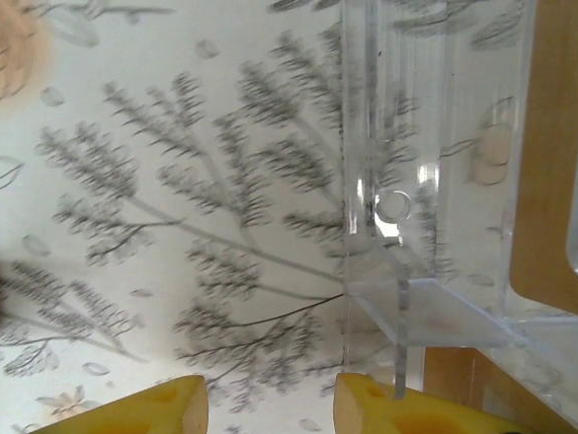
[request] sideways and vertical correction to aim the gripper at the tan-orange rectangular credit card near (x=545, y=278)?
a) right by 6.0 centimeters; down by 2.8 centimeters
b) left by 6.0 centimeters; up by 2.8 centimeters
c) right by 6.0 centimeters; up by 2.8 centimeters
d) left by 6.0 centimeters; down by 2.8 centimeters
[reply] c
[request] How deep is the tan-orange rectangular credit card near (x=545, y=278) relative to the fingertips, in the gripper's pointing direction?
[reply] 0.5 centimeters.
